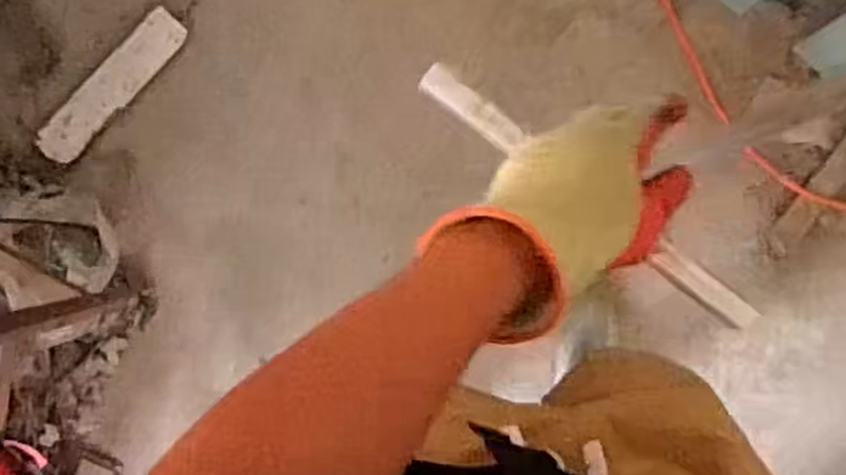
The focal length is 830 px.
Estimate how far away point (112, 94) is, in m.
1.512
